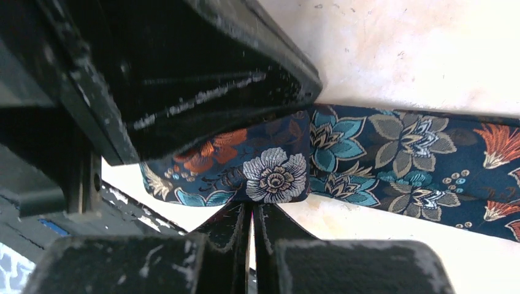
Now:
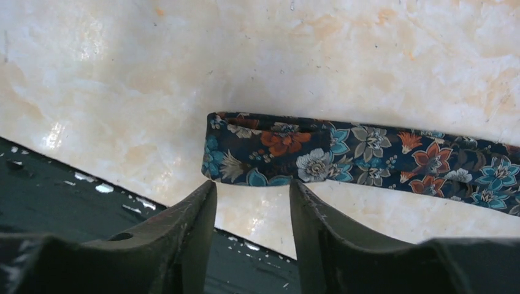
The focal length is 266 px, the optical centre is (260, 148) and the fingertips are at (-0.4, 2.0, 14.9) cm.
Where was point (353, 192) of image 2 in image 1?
[386, 222]
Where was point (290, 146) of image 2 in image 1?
[215, 155]
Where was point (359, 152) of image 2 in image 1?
[383, 159]
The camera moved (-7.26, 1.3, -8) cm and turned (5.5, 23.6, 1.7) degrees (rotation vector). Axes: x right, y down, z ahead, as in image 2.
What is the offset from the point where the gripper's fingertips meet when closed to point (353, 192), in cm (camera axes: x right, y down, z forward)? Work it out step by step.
Same point in image 1: (386, 222)
Lens distortion: small
Without the rotation = (386, 222) rotated by (-5.5, -23.6, -1.7) degrees = (272, 240)
Shift in x = 272 − 353 = -81 px
Pixels from centre = 272 − 260 = 12 px
Depth = (focal length × move right − pixels from centre × move ahead) ÷ shift = (266 × (-7.26) − 12 × (-8)) ÷ (-81) = (-1931.16 − (-96)) ÷ (-81) = -1835.16 ÷ (-81) = 22.7 cm
Right of the camera = (x − centre x) × depth ÷ focal length = (353 − 260) × 22.7 ÷ 266 = 7.9 cm
Down from the camera = (y − centre y) × depth ÷ focal length = (192 − 148) × 22.7 ÷ 266 = 3.8 cm
Offset = (right, down, depth) − fingertips = (7.9, 3.8, 22.7) − (-0.4, 2.0, 14.9) = (8.3, 1.8, 7.8) cm
Between the fingers? no
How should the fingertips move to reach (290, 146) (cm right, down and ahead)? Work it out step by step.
Same point in image 1: (215, 155)
Lens distortion: small
Without the rotation = (215, 155) rotated by (-5.5, -23.6, -1.7) degrees = (86, 188)
Shift in x = 86 − 290 = -204 px
Pixels from centre = 86 − 260 = -174 px
Depth = (focal length × move right − pixels from centre × move ahead) ÷ shift = (266 × (-7.26) − (-174) × (-8)) ÷ (-204) = (-1931.16 − 1392) ÷ (-204) = -3323.16 ÷ (-204) = 16.3 cm
Right of the camera = (x − centre x) × depth ÷ focal length = (290 − 260) × 16.3 ÷ 266 = 1.8 cm
Down from the camera = (y − centre y) × depth ÷ focal length = (146 − 148) × 16.3 ÷ 266 = -0.1 cm
Offset = (right, down, depth) − fingertips = (1.8, -0.1, 16.3) − (-0.4, 2.0, 14.9) = (2.2, -2.1, 1.4) cm
Between the fingers? no
